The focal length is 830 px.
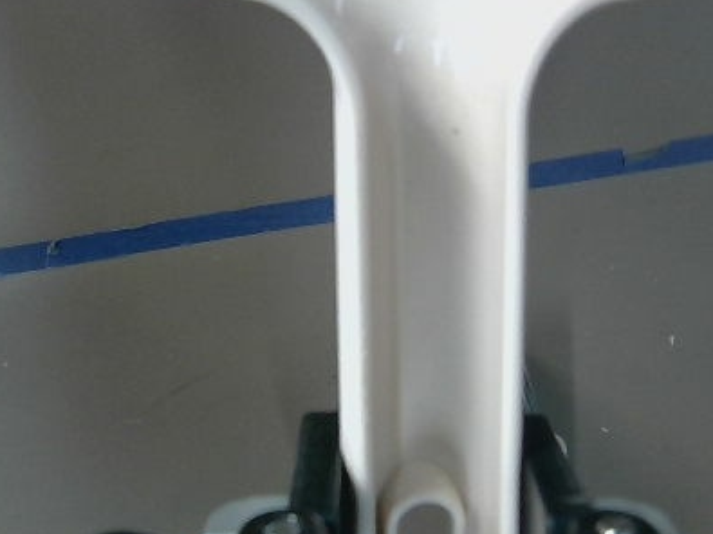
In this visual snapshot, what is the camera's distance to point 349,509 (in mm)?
136

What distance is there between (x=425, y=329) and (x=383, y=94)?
41 mm

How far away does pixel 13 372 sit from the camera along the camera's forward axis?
277 mm

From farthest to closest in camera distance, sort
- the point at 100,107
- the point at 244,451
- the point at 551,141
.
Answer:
the point at 244,451 > the point at 551,141 > the point at 100,107

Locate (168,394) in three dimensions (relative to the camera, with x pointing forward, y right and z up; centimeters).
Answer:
(29.2, -6.6, -4.4)

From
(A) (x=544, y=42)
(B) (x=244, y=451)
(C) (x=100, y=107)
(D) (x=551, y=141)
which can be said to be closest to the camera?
(A) (x=544, y=42)

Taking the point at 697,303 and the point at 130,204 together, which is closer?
the point at 130,204

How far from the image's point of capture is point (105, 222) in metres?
0.27

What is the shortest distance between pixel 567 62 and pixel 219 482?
0.19 m

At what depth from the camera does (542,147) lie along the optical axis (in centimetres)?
27.9

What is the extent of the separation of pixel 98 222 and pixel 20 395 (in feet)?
0.22

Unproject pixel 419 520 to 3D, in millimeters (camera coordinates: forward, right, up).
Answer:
(143, 11, -44)

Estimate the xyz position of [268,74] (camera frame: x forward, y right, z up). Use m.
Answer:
(0.255, -0.027, 0.059)

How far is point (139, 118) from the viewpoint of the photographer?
254 mm

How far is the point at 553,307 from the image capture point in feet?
1.00

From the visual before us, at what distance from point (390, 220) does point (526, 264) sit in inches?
6.38

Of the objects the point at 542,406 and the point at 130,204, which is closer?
the point at 130,204

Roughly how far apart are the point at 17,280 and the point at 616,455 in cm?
23.4

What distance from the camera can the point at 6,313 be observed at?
10.58 inches

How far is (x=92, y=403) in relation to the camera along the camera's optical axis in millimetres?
288

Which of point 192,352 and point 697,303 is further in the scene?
point 697,303

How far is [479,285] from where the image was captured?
0.470 feet

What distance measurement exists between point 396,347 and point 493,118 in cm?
4.3
